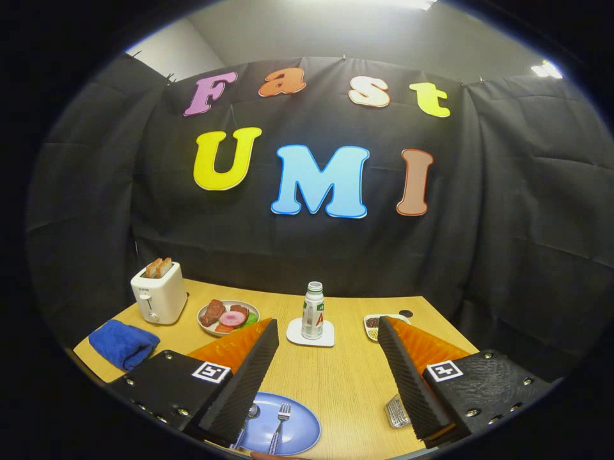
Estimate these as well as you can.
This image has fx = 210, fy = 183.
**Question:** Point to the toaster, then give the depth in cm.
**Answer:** <157, 293>, 46.3 centimetres

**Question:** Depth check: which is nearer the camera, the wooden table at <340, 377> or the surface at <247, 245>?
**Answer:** The wooden table at <340, 377>

